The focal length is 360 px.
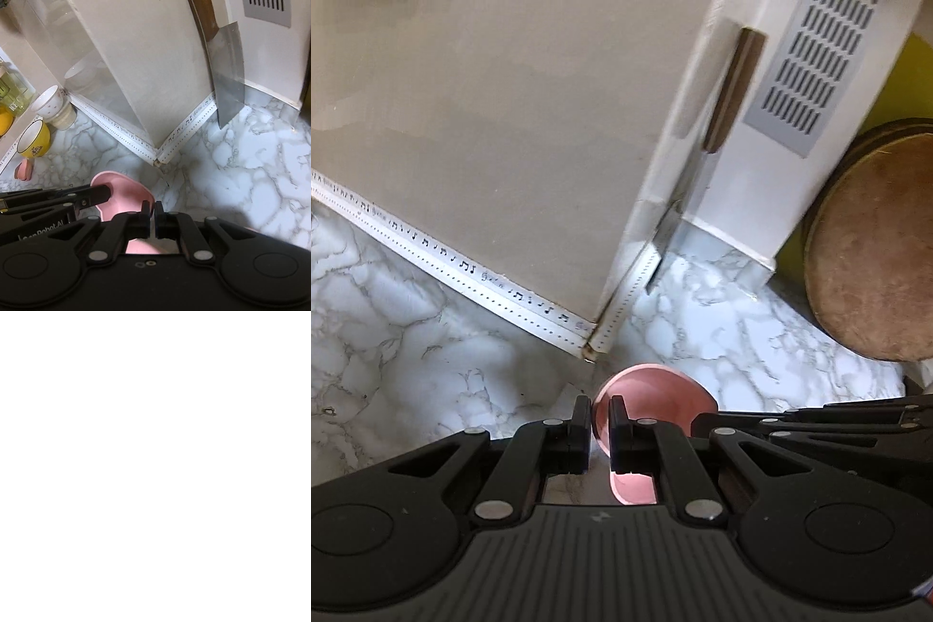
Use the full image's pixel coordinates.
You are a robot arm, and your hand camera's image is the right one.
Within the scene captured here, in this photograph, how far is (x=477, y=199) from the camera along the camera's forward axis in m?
0.23

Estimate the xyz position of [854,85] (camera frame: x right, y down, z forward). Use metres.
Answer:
(0.245, -0.233, 0.256)

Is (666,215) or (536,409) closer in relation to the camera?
(536,409)

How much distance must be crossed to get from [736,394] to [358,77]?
1.563 feet

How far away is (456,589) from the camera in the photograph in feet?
0.12

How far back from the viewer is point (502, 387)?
298 millimetres

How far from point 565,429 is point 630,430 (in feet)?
0.07

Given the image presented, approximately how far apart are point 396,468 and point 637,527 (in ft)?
0.19

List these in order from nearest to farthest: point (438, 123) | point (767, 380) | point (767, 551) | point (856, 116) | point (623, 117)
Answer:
point (767, 551)
point (623, 117)
point (438, 123)
point (856, 116)
point (767, 380)

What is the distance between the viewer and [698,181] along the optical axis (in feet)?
1.03

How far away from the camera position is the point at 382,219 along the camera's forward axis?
294mm

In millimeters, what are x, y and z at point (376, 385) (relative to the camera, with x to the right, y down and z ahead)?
(-216, 65, 258)

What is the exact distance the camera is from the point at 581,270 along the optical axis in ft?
0.79

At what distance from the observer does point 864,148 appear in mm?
292

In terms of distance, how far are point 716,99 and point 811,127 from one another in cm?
14.6

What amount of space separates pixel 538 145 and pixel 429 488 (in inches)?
7.13

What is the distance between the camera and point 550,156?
0.19 metres

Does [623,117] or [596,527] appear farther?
[623,117]

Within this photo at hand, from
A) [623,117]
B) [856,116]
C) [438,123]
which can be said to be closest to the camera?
[623,117]

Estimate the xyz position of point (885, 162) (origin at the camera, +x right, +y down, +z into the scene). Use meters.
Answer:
(0.280, -0.157, 0.276)

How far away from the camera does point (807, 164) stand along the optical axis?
341 millimetres

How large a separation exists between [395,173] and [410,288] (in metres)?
0.13

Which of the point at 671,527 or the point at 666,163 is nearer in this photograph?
the point at 671,527
